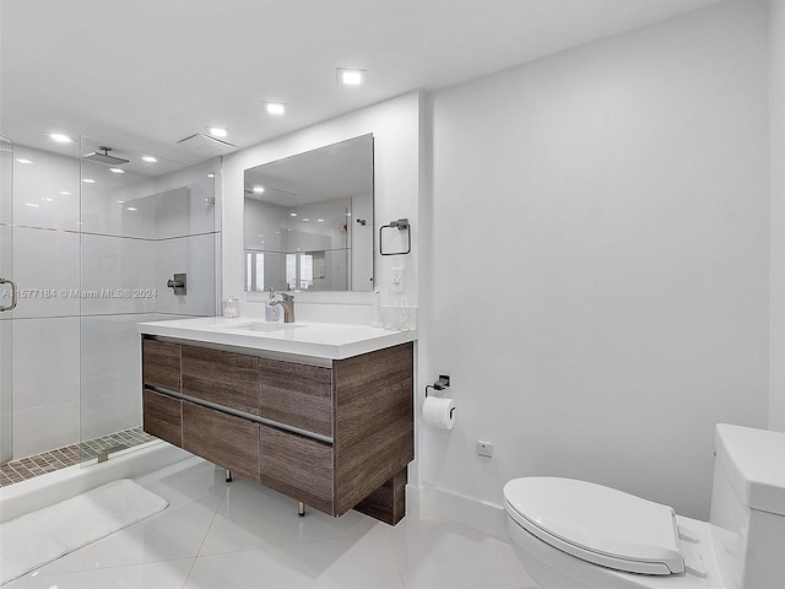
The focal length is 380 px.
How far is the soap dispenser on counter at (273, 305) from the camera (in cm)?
235.2
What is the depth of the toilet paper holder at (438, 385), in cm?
189.3
